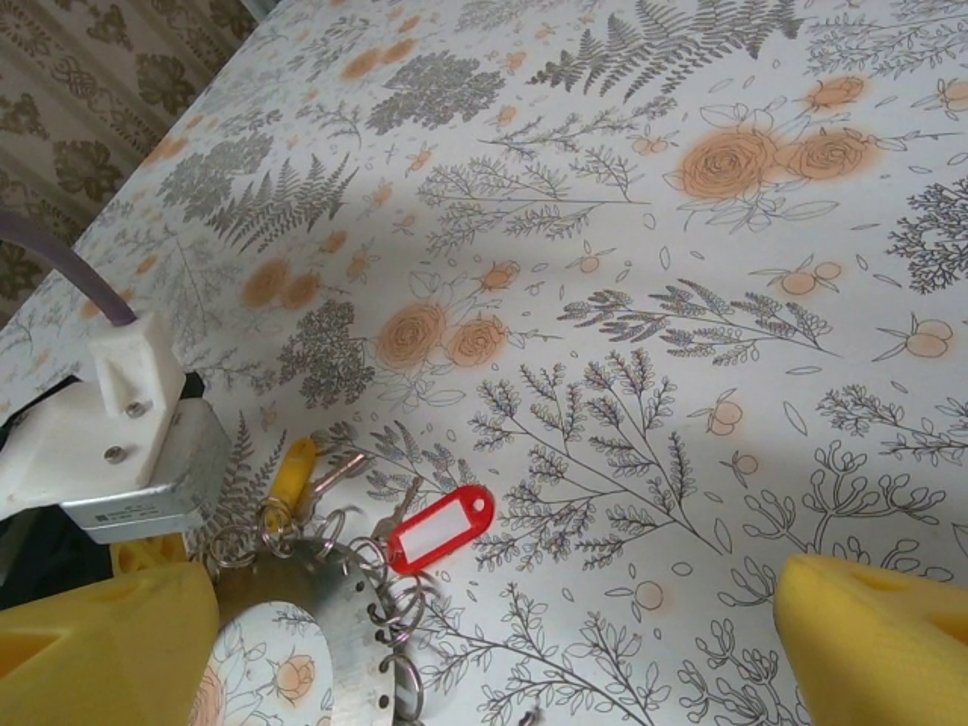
the red-tagged key near (439, 528) left-right relation to gripper: Left
the red-tagged key near (439, 528) ahead of fingertips along the gripper's pointing direction: 12 cm
